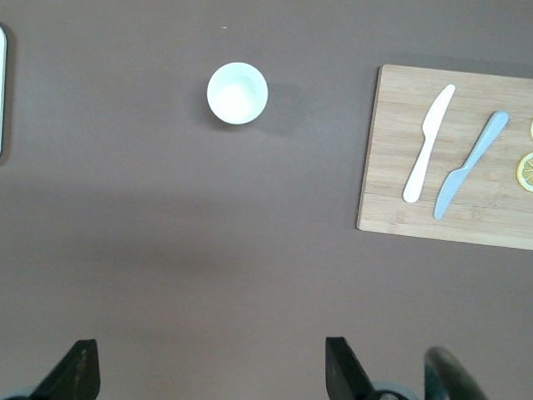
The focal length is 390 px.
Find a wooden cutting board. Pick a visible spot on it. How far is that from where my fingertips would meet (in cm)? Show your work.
Where the fingertips would meet: pixel (211, 343), depth ≈ 16.4 cm
Wooden cutting board: pixel (491, 211), depth ≈ 55.4 cm
Ahead = object depth - fingertip depth = 55.4 - 16.4 = 39.0 cm
Right of the fingertips ≈ 38.0 cm
Down from the fingertips ≈ -4.8 cm
Total distance = sqrt(ahead^2 + right^2 + down^2) = sqrt(39.0^2 + 38.0^2 + (-4.8)^2) = 54.7 cm
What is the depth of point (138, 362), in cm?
61.9
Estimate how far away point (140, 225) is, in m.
0.59
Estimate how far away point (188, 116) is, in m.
0.57
